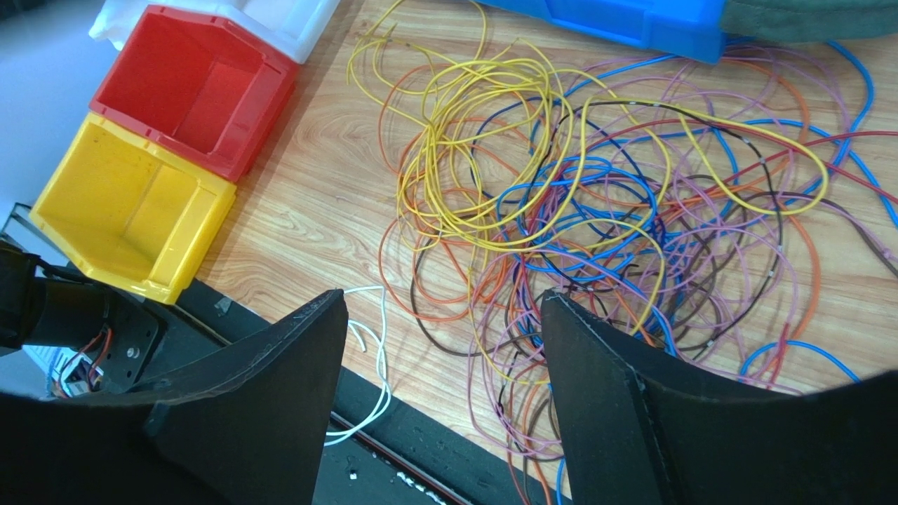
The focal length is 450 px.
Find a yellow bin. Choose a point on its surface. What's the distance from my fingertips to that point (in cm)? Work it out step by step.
Where the fingertips would meet: at (441, 303), depth ~ 14.9 cm
Yellow bin: at (132, 207), depth ~ 49.0 cm
Ahead = object depth - fingertip depth = 49.0 - 14.9 = 34.1 cm
Right of the fingertips ~ -33.9 cm
Down from the fingertips ~ -6.4 cm
Straight-line distance = sqrt(ahead**2 + right**2 + down**2) = sqrt(34.1**2 + (-33.9)**2 + (-6.4)**2) = 48.5 cm
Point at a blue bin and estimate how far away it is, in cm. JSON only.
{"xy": [665, 25], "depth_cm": 24.8}
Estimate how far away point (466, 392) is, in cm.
28.9
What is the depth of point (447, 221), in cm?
31.3
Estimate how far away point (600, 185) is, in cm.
28.5
